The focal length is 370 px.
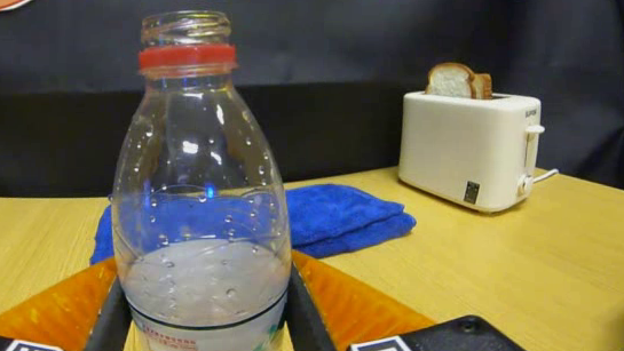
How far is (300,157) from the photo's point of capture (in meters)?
0.56

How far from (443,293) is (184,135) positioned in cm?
25.6

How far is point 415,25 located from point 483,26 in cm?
17.0

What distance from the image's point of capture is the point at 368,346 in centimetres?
8.5

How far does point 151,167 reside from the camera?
0.310ft

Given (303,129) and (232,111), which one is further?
(303,129)

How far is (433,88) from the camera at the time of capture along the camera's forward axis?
51.0cm

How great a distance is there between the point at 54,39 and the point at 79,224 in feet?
0.92

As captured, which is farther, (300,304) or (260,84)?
(260,84)

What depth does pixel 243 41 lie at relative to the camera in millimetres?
454

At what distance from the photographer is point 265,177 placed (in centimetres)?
10.9

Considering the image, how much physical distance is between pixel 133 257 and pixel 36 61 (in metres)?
0.44

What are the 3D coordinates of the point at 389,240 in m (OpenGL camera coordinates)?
(0.081, -0.076, -0.365)

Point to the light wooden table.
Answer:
(582, 273)

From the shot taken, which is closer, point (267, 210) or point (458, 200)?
point (267, 210)

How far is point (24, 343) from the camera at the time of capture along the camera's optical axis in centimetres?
6.4

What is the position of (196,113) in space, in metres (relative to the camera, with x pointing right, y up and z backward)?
(-0.032, 0.019, -0.096)

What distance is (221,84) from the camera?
3.91 inches
